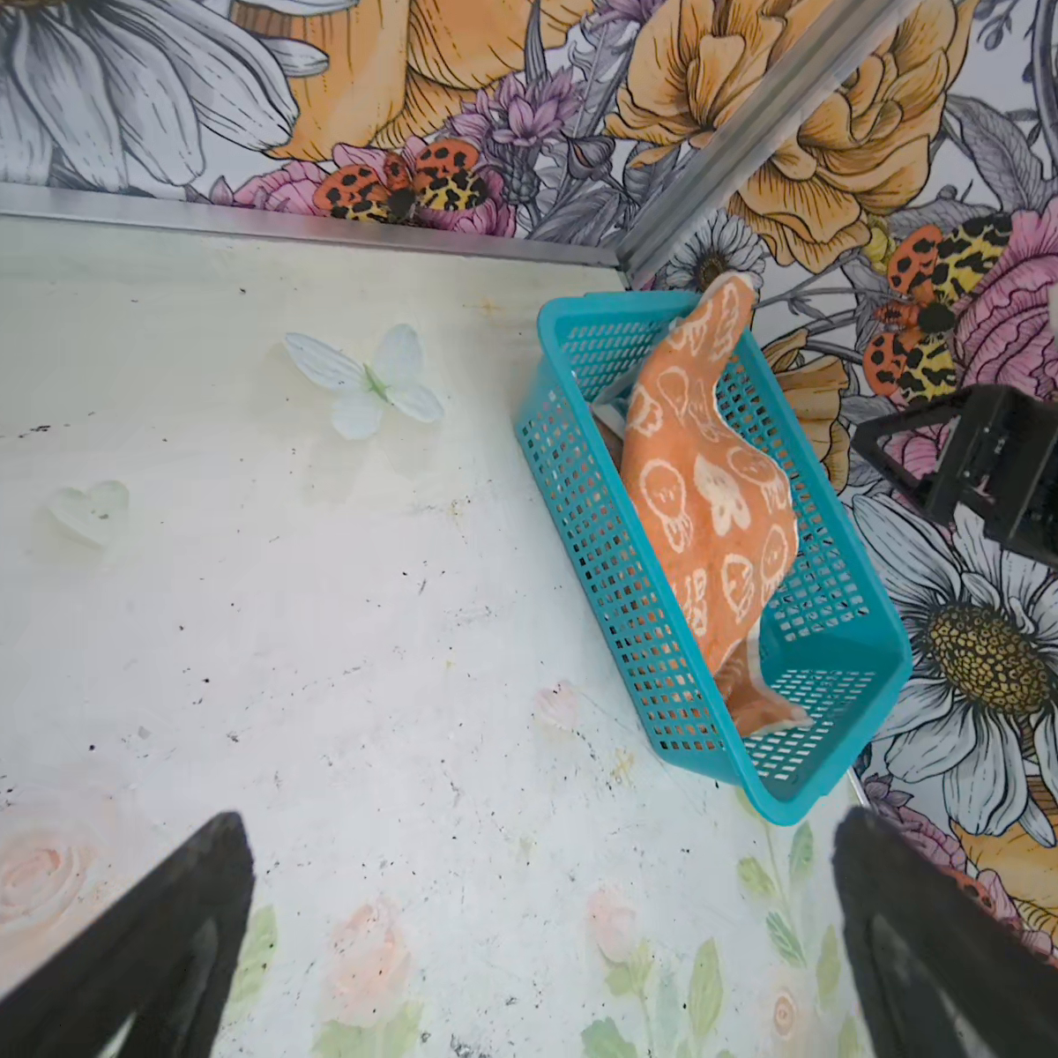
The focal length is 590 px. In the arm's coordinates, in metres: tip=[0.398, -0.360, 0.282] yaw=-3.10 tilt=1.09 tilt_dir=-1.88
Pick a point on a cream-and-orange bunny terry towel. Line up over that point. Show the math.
Cream-and-orange bunny terry towel: pixel (705, 487)
Spot straight below the gripper: (240, 869)
Gap right in the image: about 0.262 m
Gap up in the image: about 0.238 m
Image right, in the arm's axes = (cos(yaw), sin(yaw)) = (cos(-3.10), sin(-3.10)) = (-0.999, -0.042)
Image up, in the arm's axes = (-sin(yaw), cos(yaw)) = (0.042, -0.999)
Move = gap right * image right + gap up * image up = 0.262 * (-0.999, -0.042) + 0.238 * (0.042, -0.999) = (-0.252, -0.249) m
New position = tip + move = (0.398, -0.360) + (-0.252, -0.249) = (0.146, -0.609) m
Length of the move = sqrt((-0.252)^2 + (-0.249)^2) = 0.354 m
Lined up already (within 0.02 m)? 0.354 >= 0.02, so no
